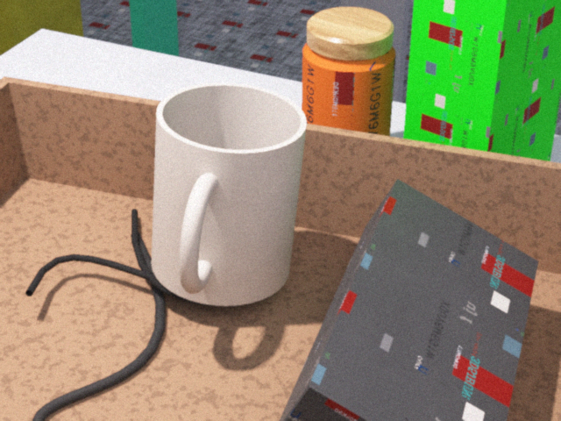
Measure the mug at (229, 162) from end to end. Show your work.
True size: about 12.6 cm
Endpoints: (224, 305), (232, 84)
Apparent size = sqrt((232 - 224)^2 + (305 - 84)^2) = 221 px
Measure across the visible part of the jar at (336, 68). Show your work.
True size: about 5.9 cm
Endpoints: (302, 66), (394, 73)
Apparent size = sqrt((394 - 302)^2 + (73 - 66)^2) = 92 px
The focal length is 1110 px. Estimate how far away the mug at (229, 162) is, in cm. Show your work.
Depth = focal length * true size / apparent size = 1110 * 12.6 / 221 = 63.3 cm
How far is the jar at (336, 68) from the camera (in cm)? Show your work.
Depth = focal length * true size / apparent size = 1110 * 5.9 / 92 = 71.2 cm
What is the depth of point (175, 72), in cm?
90.0
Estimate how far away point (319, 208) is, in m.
0.697
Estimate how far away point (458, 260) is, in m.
0.583
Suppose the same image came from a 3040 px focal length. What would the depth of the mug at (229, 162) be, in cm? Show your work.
Depth = focal length * true size / apparent size = 3040 * 12.6 / 221 = 173.3 cm
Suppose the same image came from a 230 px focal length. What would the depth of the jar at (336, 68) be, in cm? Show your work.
Depth = focal length * true size / apparent size = 230 * 5.9 / 92 = 14.8 cm
